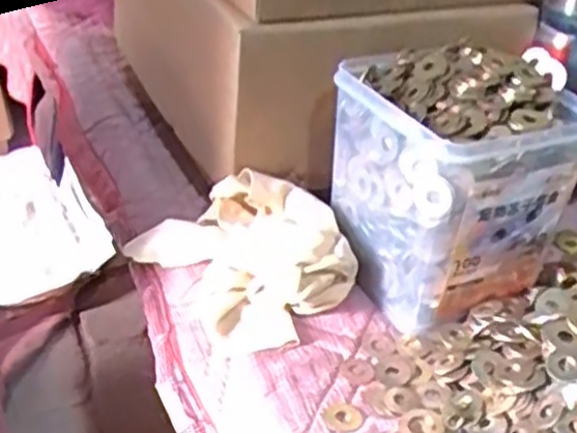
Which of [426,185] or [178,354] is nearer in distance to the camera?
[426,185]

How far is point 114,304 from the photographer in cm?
118.7

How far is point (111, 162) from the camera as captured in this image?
2.548 feet

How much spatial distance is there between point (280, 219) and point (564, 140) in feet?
0.73

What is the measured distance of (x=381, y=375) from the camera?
1.669ft

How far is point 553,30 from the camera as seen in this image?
0.64 metres

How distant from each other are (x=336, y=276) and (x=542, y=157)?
16.5 centimetres

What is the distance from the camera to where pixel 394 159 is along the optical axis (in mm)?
516

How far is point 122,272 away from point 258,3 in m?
0.74

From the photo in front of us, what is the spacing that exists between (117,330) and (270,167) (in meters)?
0.59

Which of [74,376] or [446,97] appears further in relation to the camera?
[74,376]

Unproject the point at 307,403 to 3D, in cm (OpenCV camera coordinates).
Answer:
(1.2, 12.1, 48.6)

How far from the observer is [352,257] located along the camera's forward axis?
56.1 centimetres

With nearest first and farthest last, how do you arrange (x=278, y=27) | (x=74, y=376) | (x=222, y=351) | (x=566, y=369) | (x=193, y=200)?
(x=566, y=369) < (x=222, y=351) < (x=278, y=27) < (x=193, y=200) < (x=74, y=376)

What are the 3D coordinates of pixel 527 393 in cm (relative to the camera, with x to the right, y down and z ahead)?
(15.2, 11.2, 47.1)

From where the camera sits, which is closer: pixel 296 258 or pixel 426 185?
pixel 426 185

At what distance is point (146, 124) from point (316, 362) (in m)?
0.37

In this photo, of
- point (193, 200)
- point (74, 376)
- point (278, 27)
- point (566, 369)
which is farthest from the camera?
point (74, 376)

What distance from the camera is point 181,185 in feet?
2.31

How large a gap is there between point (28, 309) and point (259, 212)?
0.65 metres

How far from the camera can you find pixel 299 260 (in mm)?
543

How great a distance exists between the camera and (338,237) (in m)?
0.56

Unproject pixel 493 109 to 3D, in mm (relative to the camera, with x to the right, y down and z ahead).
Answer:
(142, -74, 515)
